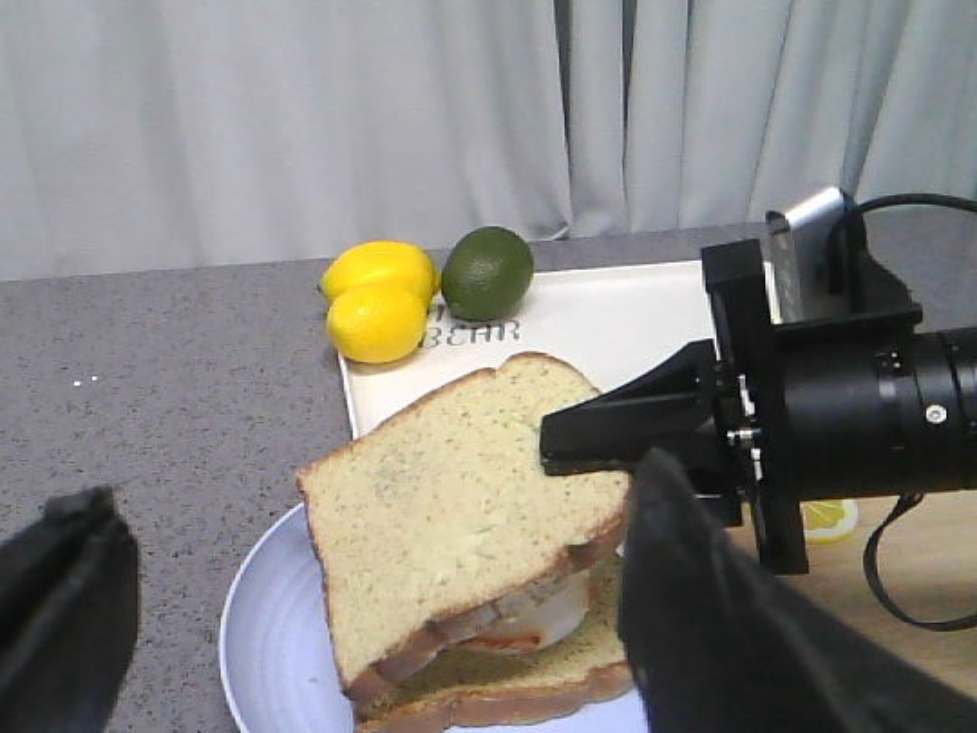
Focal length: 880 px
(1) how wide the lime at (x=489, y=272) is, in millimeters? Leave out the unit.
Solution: 68
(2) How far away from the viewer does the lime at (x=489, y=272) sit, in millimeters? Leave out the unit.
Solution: 655
